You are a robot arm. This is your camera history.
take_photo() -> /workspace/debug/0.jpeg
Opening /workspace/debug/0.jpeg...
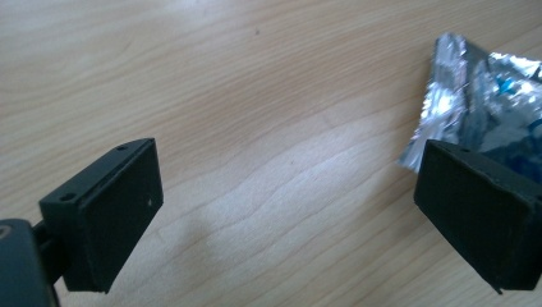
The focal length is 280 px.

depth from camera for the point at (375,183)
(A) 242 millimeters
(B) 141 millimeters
(B) 141 millimeters
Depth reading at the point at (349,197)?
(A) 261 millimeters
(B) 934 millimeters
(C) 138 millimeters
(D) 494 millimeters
(C) 138 millimeters
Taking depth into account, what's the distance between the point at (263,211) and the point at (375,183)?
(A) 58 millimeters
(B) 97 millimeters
(A) 58 millimeters
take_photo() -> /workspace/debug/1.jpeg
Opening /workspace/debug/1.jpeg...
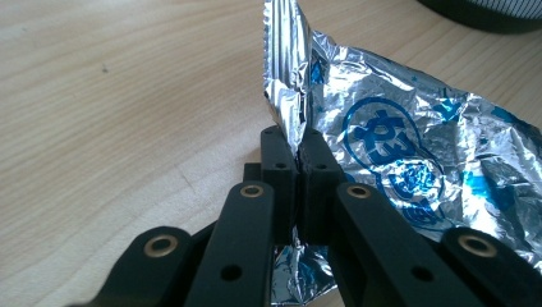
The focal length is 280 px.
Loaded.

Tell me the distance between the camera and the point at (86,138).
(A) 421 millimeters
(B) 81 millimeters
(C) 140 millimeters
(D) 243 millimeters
(C) 140 millimeters
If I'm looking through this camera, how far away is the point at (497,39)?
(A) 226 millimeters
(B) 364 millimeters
(A) 226 millimeters
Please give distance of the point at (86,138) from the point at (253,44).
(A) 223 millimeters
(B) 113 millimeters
(B) 113 millimeters
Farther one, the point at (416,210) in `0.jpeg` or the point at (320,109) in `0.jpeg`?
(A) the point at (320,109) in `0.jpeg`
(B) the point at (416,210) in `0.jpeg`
(A) the point at (320,109) in `0.jpeg`
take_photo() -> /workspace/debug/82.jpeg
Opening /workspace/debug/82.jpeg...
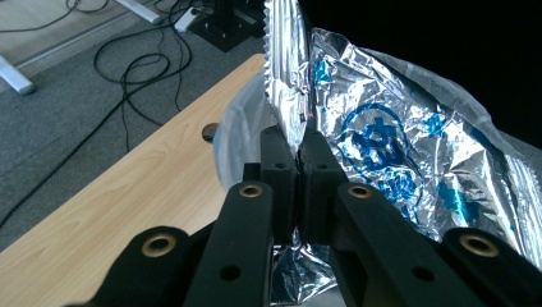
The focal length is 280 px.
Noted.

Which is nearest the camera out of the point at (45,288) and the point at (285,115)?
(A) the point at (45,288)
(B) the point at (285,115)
(B) the point at (285,115)
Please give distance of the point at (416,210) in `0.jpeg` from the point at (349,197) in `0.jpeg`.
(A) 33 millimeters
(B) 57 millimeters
(A) 33 millimeters
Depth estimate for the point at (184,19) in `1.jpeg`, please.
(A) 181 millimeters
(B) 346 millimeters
(A) 181 millimeters
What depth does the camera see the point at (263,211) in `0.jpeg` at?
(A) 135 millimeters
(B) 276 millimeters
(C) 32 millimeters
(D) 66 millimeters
(A) 135 millimeters
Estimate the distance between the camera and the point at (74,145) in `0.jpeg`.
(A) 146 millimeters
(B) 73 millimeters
(A) 146 millimeters
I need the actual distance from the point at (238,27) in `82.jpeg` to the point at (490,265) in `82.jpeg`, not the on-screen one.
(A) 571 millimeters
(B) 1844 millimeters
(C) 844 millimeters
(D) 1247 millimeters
(B) 1844 millimeters
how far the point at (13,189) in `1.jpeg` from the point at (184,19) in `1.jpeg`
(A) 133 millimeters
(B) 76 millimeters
(A) 133 millimeters
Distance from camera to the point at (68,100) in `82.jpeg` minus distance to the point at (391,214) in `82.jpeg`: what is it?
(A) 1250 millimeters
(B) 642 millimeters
(A) 1250 millimeters
